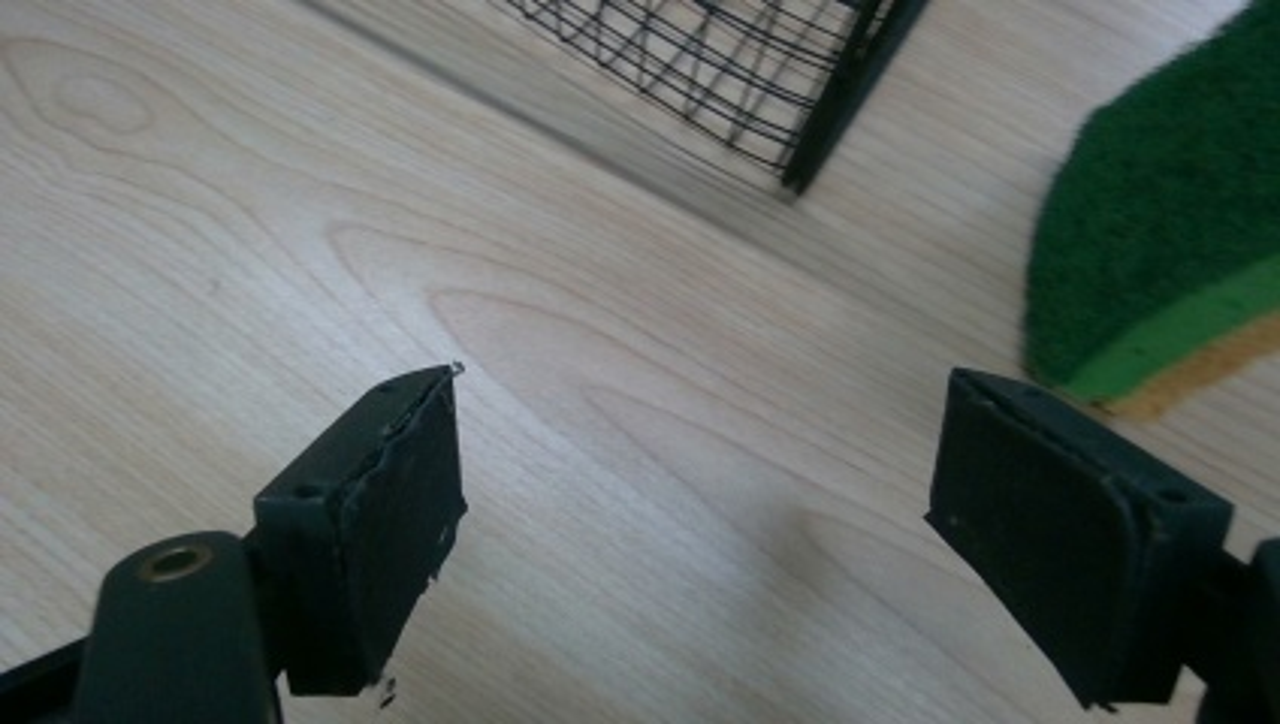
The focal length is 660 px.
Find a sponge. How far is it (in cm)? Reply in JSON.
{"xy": [1154, 276], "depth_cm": 12.0}
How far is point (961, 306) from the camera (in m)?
0.154
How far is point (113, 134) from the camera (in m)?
0.152
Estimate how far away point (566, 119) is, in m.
0.165
